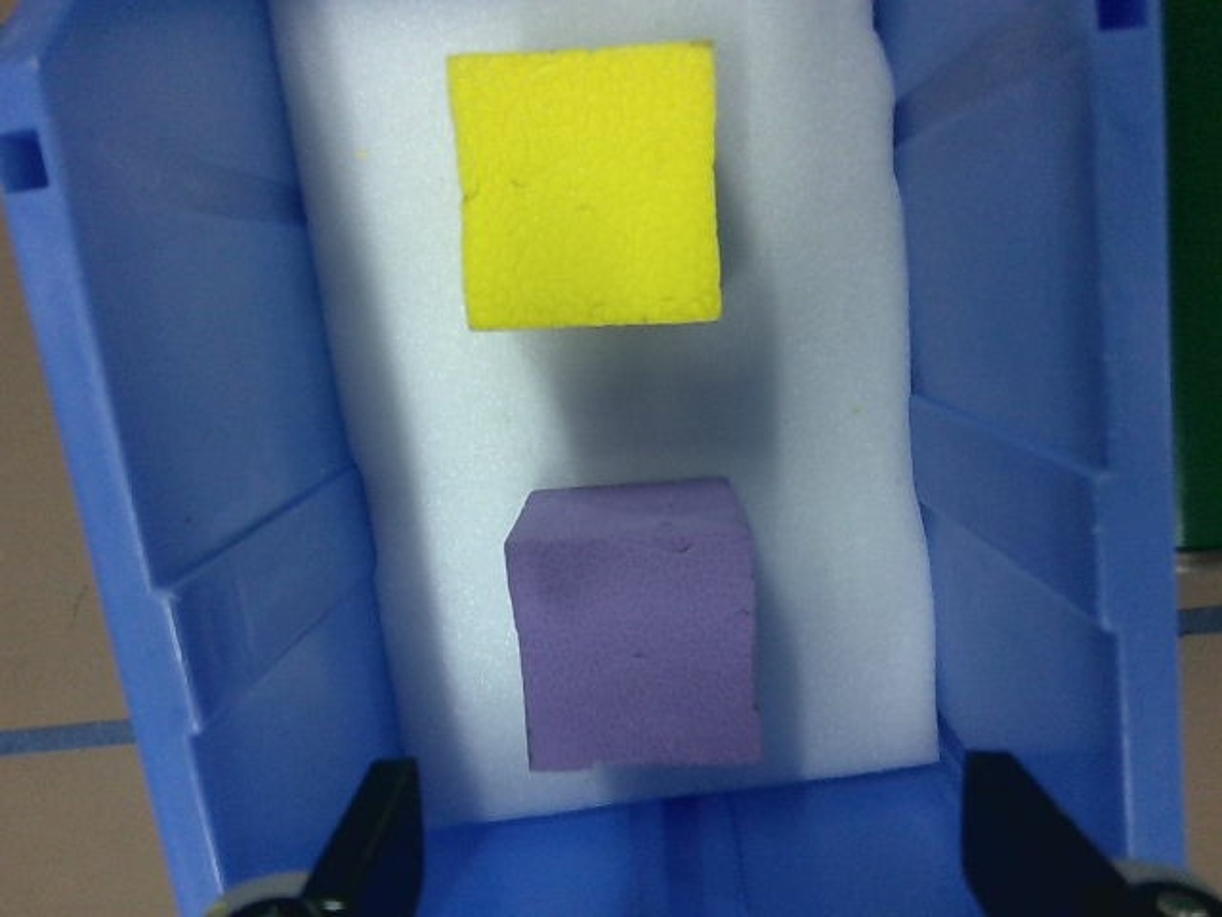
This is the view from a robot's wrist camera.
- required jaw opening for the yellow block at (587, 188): 5.6 cm
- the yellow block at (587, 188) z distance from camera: 19.6 cm
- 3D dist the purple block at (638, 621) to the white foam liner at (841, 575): 8.8 cm
